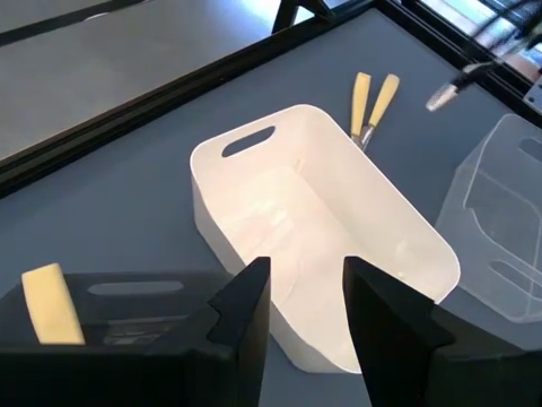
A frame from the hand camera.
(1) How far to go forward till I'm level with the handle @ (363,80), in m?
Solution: 0.408 metres
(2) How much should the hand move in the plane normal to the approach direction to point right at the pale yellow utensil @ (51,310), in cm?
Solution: left 12.4 centimetres / down 5.8 centimetres
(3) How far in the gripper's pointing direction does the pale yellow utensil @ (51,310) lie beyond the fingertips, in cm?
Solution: 6.0 centimetres
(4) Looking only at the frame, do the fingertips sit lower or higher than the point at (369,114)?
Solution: lower
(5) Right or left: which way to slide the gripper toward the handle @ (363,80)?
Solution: right
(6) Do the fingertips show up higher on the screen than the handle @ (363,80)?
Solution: no
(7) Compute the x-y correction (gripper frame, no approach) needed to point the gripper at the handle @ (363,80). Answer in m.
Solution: right 0.107 metres / up 0.048 metres
